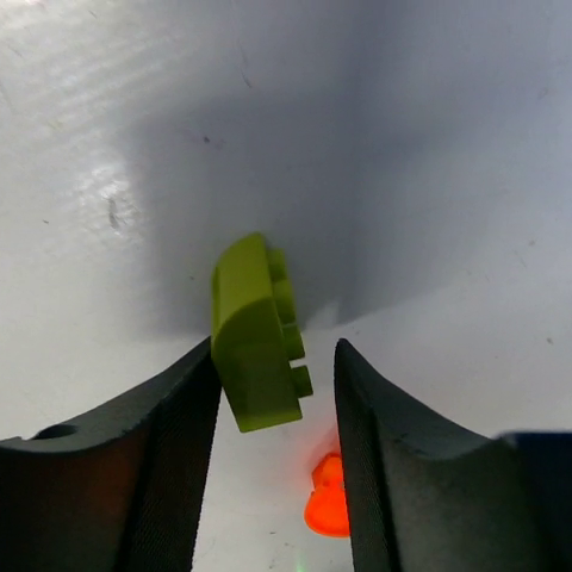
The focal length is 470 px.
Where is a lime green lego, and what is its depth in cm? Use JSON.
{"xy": [255, 333], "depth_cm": 11.5}
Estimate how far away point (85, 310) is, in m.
0.142
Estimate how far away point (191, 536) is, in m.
0.105
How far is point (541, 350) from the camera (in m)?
0.183
